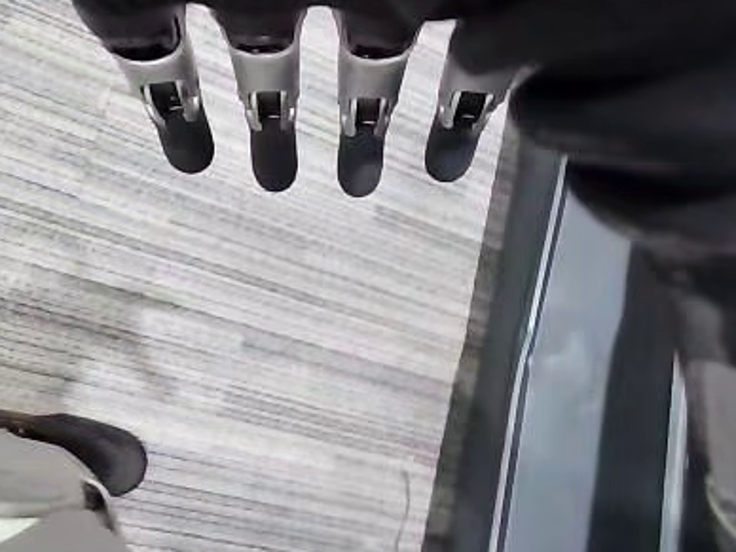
Let me know the depth of the surface at 452,497. Give it in cm. Number only. 63
Please tell me the depth of the surface at 18,310 as seen from the camera. Give it in cm. Number only. 51
Could you tell me how far apart the surface at 657,198 and the surface at 175,23 really are? Give it in cm. Number only. 9
How far off is the surface at 452,497 from the surface at 399,336? Give it in cm. Number only. 19
When you look at this photo, can you tell me which of the two, the surface at 657,198 or the surface at 399,336, is positioned farther away from the camera that took it? surface at 399,336
Give the depth of the surface at 662,179 relative to the camera. Give it in cm. Number only. 7
